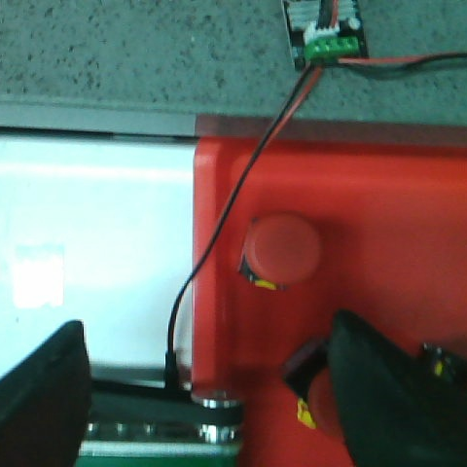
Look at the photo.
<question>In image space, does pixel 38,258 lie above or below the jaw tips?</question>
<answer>In the photo, pixel 38,258 is above the jaw tips.</answer>
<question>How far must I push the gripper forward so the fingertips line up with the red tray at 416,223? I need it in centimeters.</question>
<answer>18.9 centimeters more.</answer>
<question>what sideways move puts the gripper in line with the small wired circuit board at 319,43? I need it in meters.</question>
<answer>Just about 0.046 meters to the right.</answer>
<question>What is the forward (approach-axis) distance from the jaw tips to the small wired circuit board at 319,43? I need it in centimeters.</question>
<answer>Roughly 12.7 centimeters ahead of the tips.</answer>
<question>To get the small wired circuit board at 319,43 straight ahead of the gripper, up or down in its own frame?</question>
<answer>It's up.</answer>
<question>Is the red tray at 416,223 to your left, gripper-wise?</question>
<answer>No</answer>
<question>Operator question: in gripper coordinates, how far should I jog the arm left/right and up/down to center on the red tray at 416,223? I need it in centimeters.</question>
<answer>Go 13.0 centimeters to the right and 3.7 centimeters down.</answer>
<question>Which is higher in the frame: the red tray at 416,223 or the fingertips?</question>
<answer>In the frame, the red tray at 416,223 appears higher than the fingertips.</answer>
